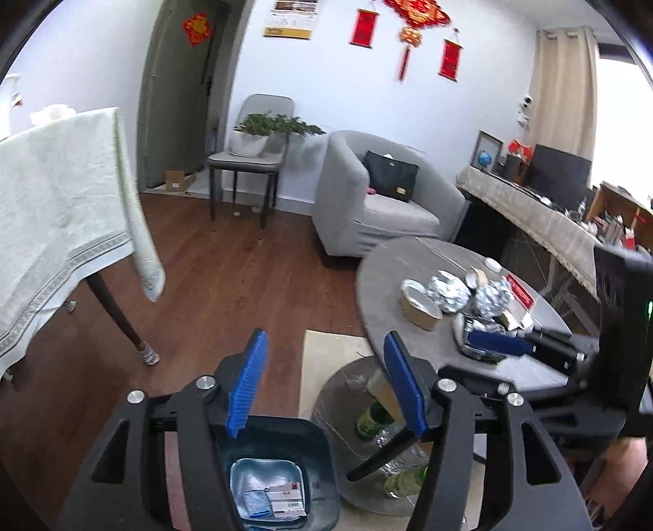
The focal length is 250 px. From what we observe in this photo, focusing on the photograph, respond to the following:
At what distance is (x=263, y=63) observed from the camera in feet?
3.991

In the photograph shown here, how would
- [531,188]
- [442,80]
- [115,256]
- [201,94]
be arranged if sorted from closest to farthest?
[115,256], [442,80], [531,188], [201,94]

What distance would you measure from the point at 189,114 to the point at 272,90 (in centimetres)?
118.1

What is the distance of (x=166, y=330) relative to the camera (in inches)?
29.84

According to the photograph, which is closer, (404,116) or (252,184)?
(404,116)

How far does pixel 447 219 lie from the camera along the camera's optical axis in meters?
1.217

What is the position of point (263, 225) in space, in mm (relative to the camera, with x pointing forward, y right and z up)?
(1374, -347, 255)

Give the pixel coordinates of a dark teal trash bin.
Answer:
[318, 458]

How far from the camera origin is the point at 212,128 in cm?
225.9

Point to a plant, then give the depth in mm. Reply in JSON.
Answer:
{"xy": [253, 151], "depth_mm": 1268}

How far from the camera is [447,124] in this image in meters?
1.395

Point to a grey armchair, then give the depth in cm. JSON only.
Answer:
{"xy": [380, 204], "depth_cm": 117.5}

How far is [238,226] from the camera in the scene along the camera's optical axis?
4.842 feet

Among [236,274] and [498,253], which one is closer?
[236,274]

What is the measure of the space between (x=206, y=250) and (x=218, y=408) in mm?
1286

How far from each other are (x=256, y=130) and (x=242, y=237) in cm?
60.3

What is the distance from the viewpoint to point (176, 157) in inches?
77.83

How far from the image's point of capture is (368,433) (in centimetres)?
46.1

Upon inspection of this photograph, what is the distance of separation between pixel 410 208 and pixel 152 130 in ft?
7.126

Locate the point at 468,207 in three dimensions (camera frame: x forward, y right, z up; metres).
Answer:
(1.456, 0.970, 0.423)

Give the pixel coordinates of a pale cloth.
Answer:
(49, 204)
